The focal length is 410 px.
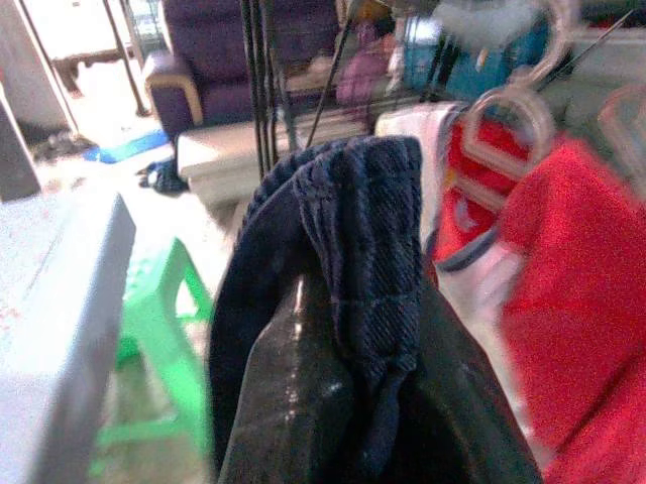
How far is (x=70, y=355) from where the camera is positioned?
0.683 ft

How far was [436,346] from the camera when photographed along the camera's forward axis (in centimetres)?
6.2

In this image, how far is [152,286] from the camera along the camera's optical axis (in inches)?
27.23

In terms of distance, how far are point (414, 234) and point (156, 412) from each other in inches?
42.05

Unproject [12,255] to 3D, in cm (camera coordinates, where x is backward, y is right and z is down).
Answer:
(-27.7, -21.5, 1.0)

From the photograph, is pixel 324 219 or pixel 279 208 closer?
pixel 324 219

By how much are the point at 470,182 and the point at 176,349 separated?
0.578m

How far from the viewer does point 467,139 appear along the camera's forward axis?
14.46 inches

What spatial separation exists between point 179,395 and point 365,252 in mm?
807

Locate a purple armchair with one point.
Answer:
(217, 76)

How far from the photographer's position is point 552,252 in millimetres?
333

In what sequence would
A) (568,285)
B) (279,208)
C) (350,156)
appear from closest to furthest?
1. (350,156)
2. (279,208)
3. (568,285)

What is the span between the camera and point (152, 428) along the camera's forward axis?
2.657 ft

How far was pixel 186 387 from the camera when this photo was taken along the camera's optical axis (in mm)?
753

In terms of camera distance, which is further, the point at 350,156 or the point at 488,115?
the point at 488,115

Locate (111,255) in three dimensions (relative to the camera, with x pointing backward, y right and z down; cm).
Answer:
(-29.3, -15.6, 1.1)

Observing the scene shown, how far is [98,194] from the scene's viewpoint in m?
0.343

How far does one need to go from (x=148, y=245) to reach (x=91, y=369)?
0.622 m
